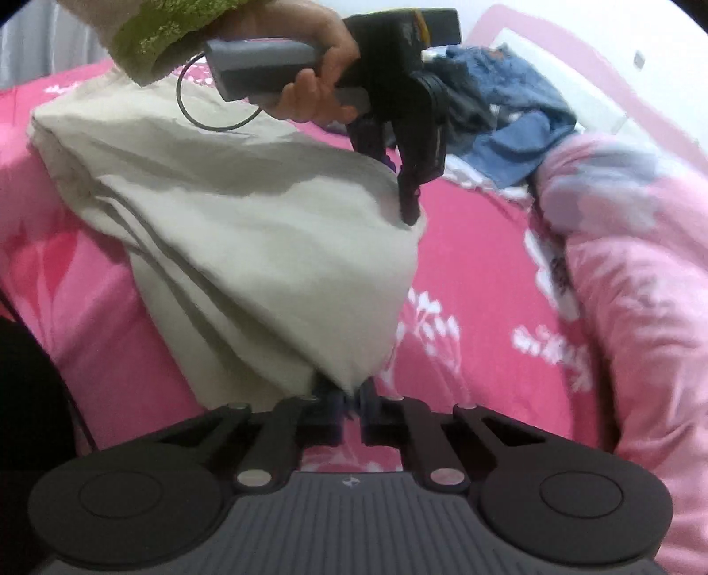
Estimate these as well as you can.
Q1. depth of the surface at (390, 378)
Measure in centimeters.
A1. 20.2 cm from the camera.

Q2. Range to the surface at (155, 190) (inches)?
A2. Looks like 7.7 in.

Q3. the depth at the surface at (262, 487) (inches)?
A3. It's about 2.1 in away.

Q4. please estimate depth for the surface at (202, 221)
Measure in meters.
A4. Maybe 0.187 m.

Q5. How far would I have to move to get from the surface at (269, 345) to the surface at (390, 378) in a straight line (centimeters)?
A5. approx 8.3 cm

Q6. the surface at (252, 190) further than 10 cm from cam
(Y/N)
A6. Y

